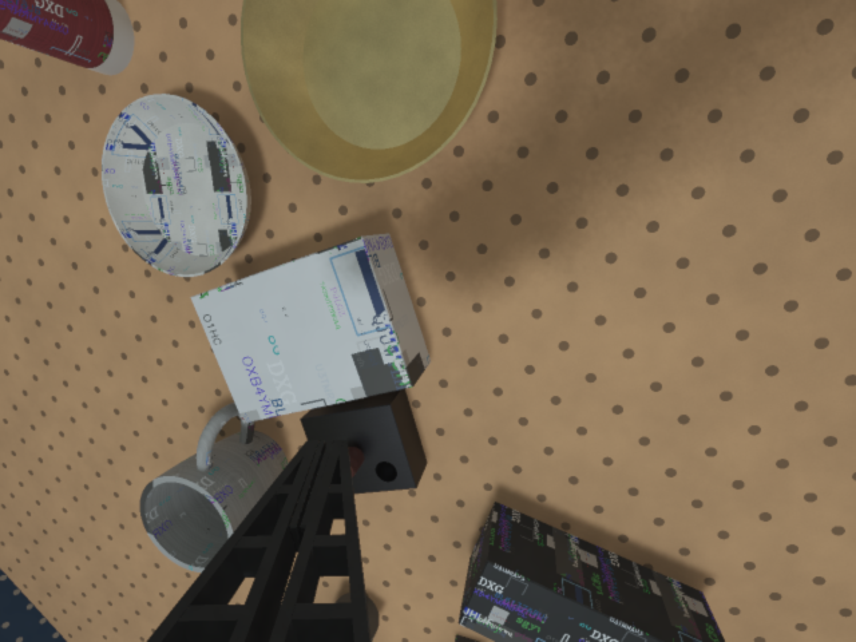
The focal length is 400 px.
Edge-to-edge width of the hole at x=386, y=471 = 1.7cm
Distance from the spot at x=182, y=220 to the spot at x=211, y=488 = 19.9cm
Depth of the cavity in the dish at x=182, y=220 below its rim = 2.0cm
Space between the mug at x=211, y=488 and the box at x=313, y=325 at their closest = 0.8cm
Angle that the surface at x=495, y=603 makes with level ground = 0 deg
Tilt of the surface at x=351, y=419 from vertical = 89 deg
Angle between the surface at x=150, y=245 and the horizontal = 59 deg
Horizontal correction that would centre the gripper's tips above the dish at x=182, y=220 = 20.5cm
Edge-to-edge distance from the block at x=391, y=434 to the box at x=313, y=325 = 1.1cm
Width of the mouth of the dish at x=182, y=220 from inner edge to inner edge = 11.8cm
